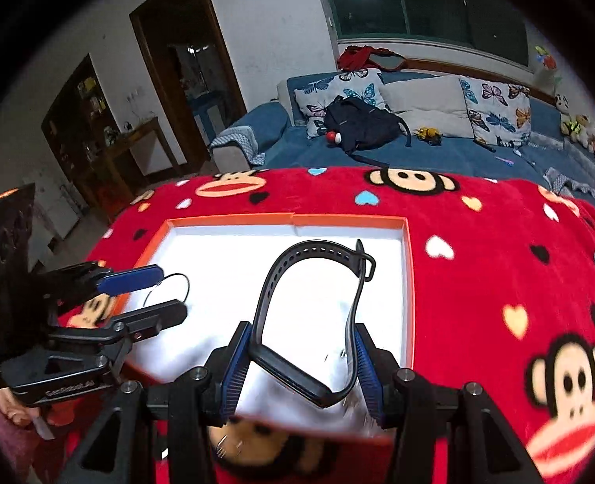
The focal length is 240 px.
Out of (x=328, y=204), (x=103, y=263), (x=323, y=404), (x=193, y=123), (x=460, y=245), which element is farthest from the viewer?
(x=193, y=123)

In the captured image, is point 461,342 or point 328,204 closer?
point 461,342

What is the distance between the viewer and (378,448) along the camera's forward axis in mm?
111

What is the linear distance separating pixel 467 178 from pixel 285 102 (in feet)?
5.241

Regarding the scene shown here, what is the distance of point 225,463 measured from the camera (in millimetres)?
117

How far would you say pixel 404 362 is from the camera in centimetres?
14.2

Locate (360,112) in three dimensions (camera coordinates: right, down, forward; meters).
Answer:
(0.338, -0.713, 1.151)

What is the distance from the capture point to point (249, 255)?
0.850 ft

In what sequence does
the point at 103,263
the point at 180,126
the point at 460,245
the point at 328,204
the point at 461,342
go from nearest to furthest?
the point at 461,342
the point at 460,245
the point at 328,204
the point at 103,263
the point at 180,126

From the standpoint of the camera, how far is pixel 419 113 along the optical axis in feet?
3.910

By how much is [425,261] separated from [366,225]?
6.8 cm

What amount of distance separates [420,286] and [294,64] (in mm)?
1868

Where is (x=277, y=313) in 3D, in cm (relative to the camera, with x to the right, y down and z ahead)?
(-1.7, 6.2, 20.4)

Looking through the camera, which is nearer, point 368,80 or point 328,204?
point 328,204

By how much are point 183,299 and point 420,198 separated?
30.3 centimetres

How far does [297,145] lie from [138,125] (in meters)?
1.871

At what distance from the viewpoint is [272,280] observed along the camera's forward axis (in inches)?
5.15

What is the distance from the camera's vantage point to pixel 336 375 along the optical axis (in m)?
0.156

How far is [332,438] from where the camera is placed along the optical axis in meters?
0.124

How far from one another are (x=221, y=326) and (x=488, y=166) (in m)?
1.292

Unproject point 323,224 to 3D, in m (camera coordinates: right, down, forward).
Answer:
(0.026, -0.018, 0.243)

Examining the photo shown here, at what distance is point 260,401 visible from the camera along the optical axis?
151mm
